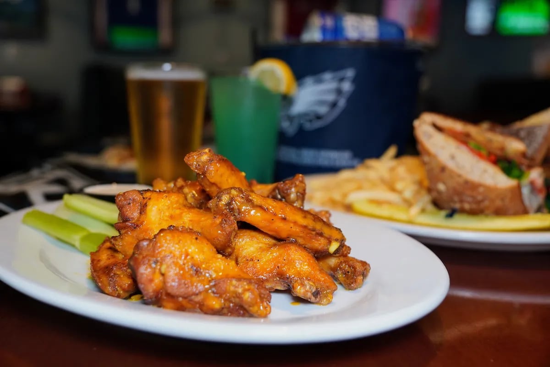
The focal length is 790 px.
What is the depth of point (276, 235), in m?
0.611
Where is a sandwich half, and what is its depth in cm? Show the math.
Pixel: (478, 168)
Edges: (414, 133), (544, 204)
Size in the image = sqrt((544 - 414)^2 + (204 - 133)^2) = 148 px
Physical size ≈ 14.6 cm
Distance from the camera = focal length * physical size / size in the image = 790 * 14.6 / 148 = 77.9 cm
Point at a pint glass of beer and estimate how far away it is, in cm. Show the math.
Pixel: (164, 118)
Edges: (162, 178), (167, 63)
Size in the image = sqrt((167 - 162)^2 + (178 - 63)^2) = 115 px
Physical size ≈ 13.8 cm
Distance from the camera = focal length * physical size / size in the image = 790 * 13.8 / 115 = 94.8 cm
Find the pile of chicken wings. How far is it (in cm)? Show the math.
Pixel: (222, 243)
Edges: (105, 239), (367, 263)
Size in the image = sqrt((367 - 105)^2 + (263 - 239)^2) = 263 px
Physical size ≈ 19.8 cm
Distance from the camera = focal length * physical size / size in the image = 790 * 19.8 / 263 = 59.5 cm
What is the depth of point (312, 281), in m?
0.584
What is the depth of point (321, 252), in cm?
61.6
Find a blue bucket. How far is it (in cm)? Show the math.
Pixel: (344, 103)
Edges: (277, 154), (420, 50)
Size in the image = sqrt((420 - 277)^2 + (154 - 50)^2) = 177 px
Physical size ≈ 21.6 cm
Distance from the camera = focal length * physical size / size in the image = 790 * 21.6 / 177 = 96.4 cm
